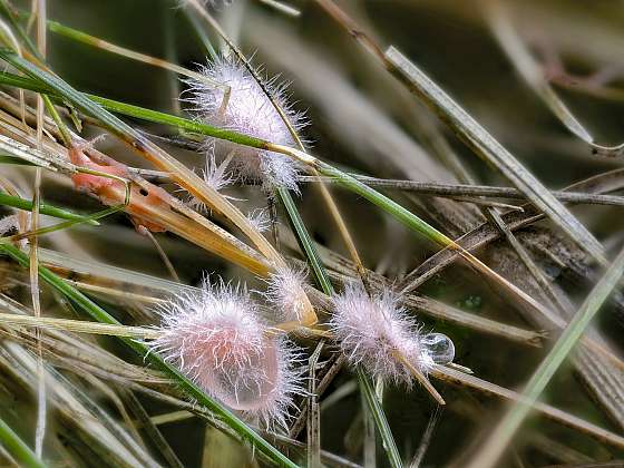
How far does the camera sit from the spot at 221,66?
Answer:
~60 millimetres
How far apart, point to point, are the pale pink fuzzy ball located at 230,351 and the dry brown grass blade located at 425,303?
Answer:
~15 millimetres
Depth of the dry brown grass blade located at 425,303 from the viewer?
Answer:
~64 millimetres
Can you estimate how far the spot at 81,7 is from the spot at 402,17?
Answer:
~22 millimetres
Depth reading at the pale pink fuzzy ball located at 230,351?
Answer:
~55 millimetres
